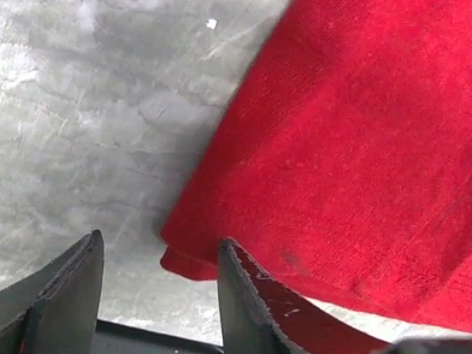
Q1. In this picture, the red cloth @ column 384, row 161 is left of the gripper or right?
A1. From what I can see, right.

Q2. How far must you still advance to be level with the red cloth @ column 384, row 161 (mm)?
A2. The red cloth @ column 384, row 161 is 35 mm ahead.

